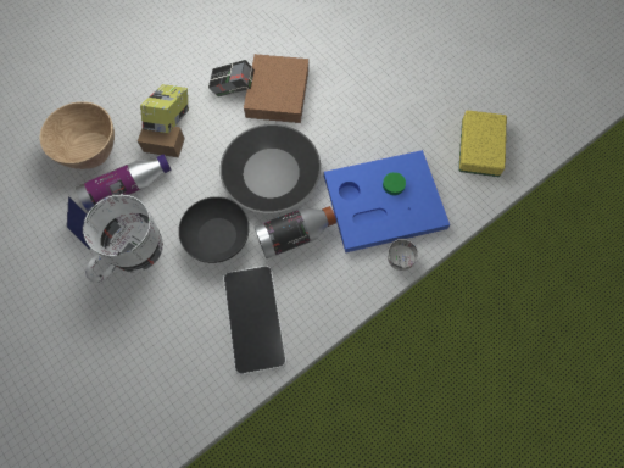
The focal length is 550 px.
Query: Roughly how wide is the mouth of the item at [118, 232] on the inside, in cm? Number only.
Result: 9.4
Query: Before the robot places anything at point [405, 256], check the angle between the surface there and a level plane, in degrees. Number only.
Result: 1
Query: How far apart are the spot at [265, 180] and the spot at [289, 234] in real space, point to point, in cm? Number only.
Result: 13.3
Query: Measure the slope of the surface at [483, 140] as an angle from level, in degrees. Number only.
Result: 0
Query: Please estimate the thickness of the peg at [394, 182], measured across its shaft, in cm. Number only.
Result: 3.7
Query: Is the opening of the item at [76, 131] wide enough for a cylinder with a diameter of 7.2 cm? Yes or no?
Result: Yes
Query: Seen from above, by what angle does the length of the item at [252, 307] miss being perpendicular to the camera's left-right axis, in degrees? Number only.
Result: 8
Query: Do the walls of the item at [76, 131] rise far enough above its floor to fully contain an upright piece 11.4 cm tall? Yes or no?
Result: No
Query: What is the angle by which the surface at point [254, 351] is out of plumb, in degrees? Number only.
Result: 90
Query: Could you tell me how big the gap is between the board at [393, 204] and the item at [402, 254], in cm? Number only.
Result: 0.6
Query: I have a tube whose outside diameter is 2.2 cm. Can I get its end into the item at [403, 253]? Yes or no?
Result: Yes
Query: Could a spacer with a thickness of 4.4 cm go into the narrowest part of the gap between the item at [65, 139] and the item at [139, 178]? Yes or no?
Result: No
